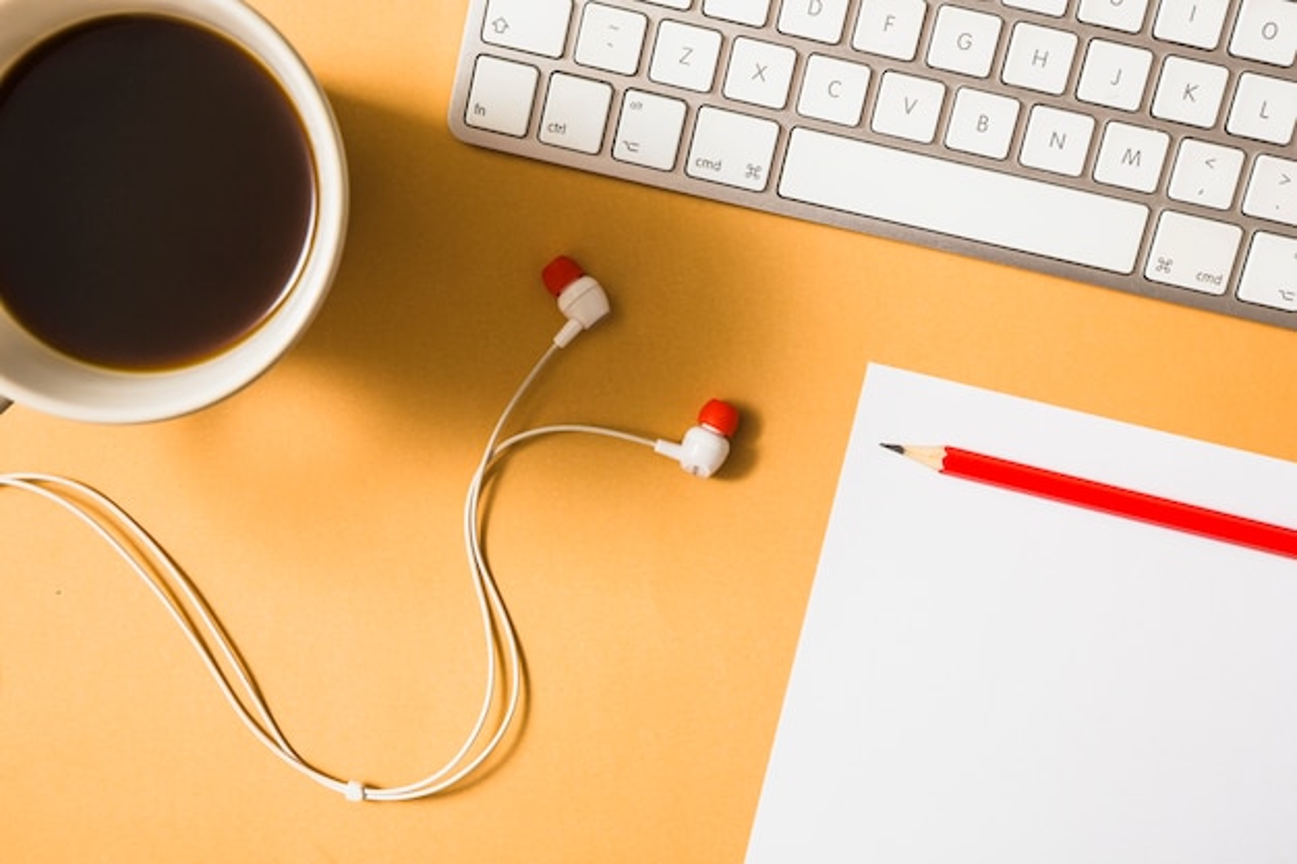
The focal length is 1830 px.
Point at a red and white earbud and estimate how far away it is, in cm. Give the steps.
Location: (574, 297)
Edges: (560, 255), (585, 330)
Span in the image = √((585 − 560)² + (330 − 255)²) = 79 px
Real span ≈ 2.0 cm
Depth = focal length × real span ÷ span in the image = 1830 × 2.0 ÷ 79 = 46.3 cm
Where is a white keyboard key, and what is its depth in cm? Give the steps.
Location: (962, 212)
Edges: (784, 162), (1136, 241)
Span in the image = √((1136 − 784)² + (241 − 162)²) = 361 px
Real span ≈ 8.9 cm
Depth = focal length × real span ÷ span in the image = 1830 × 8.9 ÷ 361 = 45.1 cm
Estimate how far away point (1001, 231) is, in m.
0.452
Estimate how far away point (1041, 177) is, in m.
0.448
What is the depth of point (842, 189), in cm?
45.2
